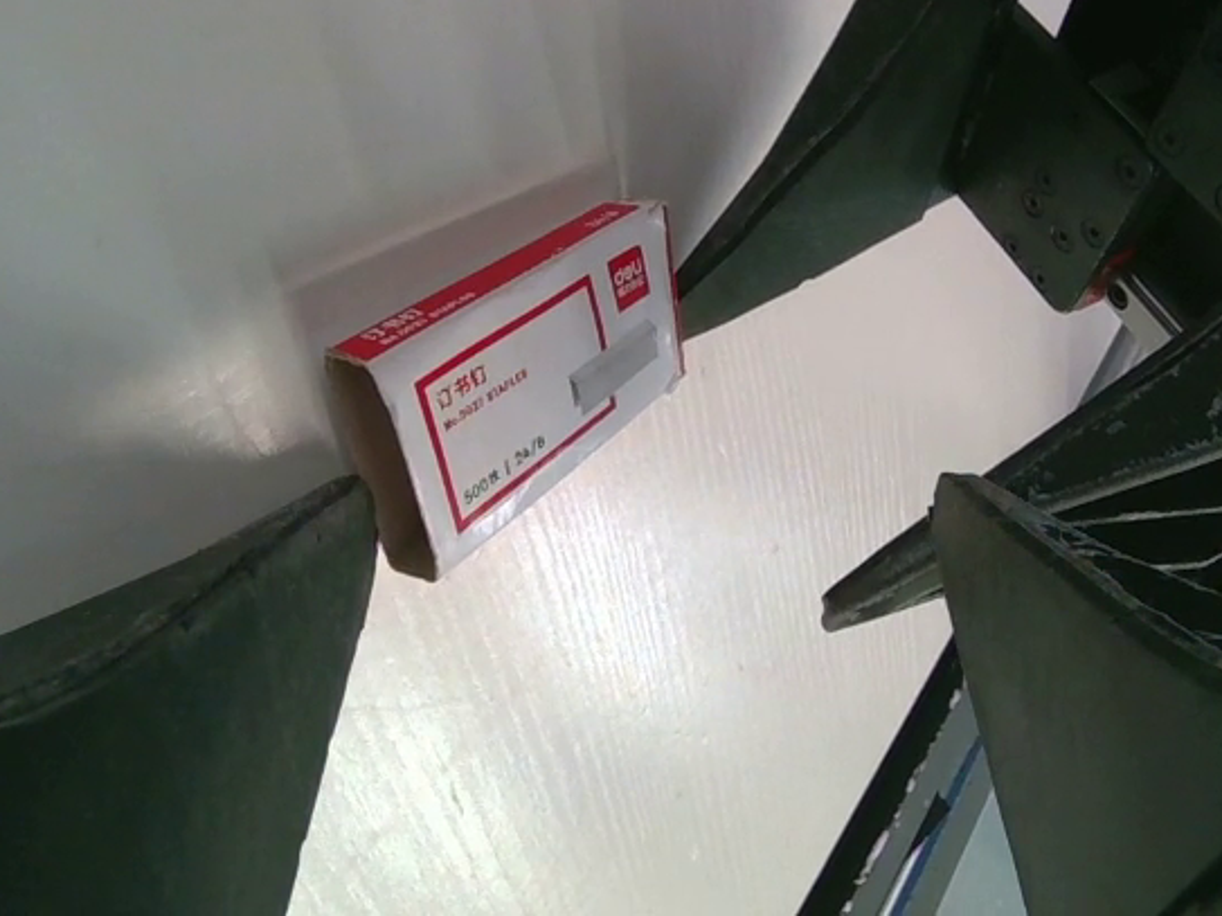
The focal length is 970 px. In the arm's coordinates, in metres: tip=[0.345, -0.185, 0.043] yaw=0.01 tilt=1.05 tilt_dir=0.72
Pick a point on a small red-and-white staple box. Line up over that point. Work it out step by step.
Small red-and-white staple box: at (511, 388)
Where the gripper would land: (524, 460)
Error right in the image ~ -0.003 m
Error up in the image ~ 0.013 m
Image right, in the arm's axes = (cos(yaw), sin(yaw)) = (cos(0.01), sin(0.01)) = (1.000, 0.010)
Image up, in the arm's axes = (-sin(yaw), cos(yaw)) = (-0.010, 1.000)
Move = error right * image right + error up * image up = -0.003 * (1.000, 0.010) + 0.013 * (-0.010, 1.000) = (-0.003, 0.013) m
Target = tip + move = (0.345, -0.185) + (-0.003, 0.013) = (0.342, -0.172) m
Length of the move = sqrt((-0.003)**2 + 0.013**2) = 0.013 m
Lined up already (within 0.02 m)? 0.013 < 0.02, so yes
